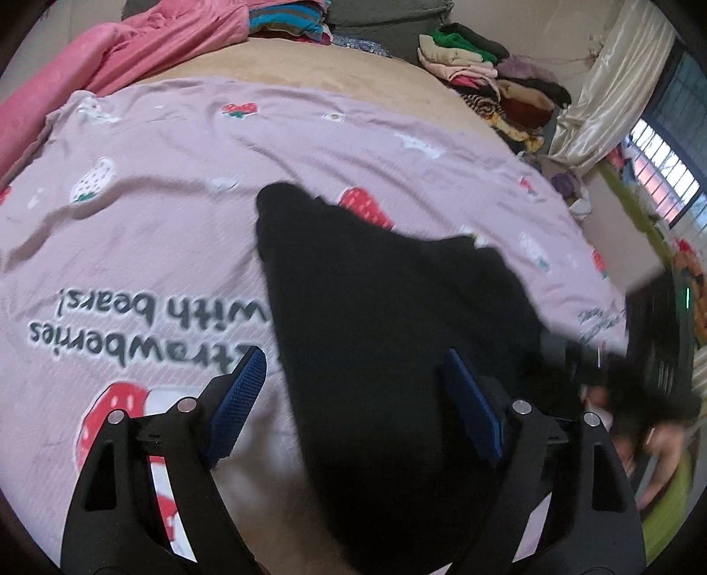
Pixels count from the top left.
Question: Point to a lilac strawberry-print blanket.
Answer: (177,177)

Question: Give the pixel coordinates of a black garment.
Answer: (375,318)

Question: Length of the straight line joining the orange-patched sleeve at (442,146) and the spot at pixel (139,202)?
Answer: I'd need a view that shows the orange-patched sleeve, and this one doesn't.

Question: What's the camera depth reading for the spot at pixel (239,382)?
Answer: 8.9 centimetres, roughly.

